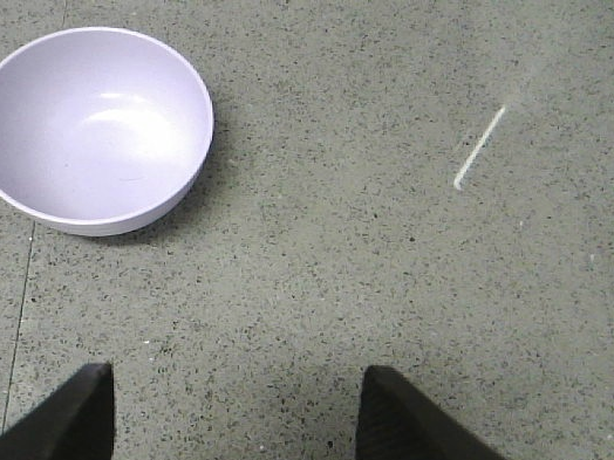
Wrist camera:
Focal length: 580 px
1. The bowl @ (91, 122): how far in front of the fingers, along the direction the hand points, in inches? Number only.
11.1
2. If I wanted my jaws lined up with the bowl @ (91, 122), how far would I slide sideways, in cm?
9.1 left
